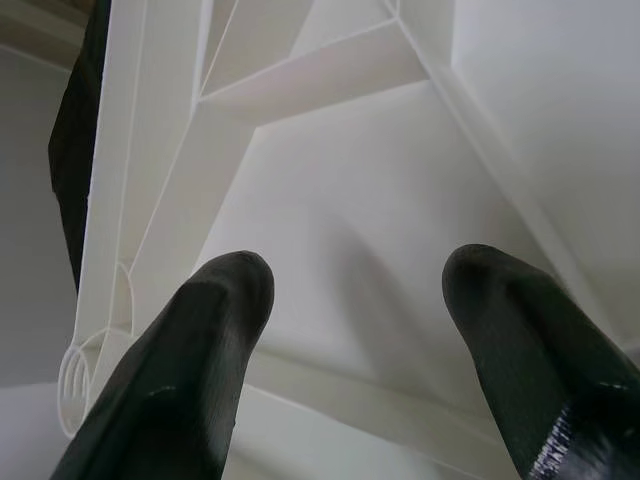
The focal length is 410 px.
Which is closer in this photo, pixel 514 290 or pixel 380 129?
pixel 514 290

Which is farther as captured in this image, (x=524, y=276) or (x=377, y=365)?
(x=377, y=365)

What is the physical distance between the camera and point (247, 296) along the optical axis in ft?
0.27

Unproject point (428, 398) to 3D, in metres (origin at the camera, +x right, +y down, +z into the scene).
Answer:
(0.030, 0.043, 0.112)

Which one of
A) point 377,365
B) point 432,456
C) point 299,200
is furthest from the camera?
point 299,200

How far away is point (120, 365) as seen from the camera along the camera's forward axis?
0.208ft

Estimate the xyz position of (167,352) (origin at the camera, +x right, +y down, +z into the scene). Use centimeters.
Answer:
(-2.4, 1.6, 6.0)

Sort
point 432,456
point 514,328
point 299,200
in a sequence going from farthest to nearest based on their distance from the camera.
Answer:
point 299,200
point 432,456
point 514,328

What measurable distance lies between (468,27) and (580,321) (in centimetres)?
9.9

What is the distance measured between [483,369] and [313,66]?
0.11 meters

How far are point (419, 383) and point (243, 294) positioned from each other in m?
0.07

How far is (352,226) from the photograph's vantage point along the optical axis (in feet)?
0.48

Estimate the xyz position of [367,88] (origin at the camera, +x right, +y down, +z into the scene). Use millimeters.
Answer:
(16, -59, 148)

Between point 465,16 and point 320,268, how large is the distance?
0.10 m

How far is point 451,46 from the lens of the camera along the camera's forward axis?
0.12 metres

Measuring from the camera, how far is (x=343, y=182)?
0.15 m

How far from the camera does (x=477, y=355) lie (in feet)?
0.29

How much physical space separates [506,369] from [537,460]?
1.5 centimetres

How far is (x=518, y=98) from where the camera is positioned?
4.35 inches

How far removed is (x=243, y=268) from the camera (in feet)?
0.29

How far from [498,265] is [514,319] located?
1.4 cm

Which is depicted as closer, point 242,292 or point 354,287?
point 242,292

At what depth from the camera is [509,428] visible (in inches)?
2.89
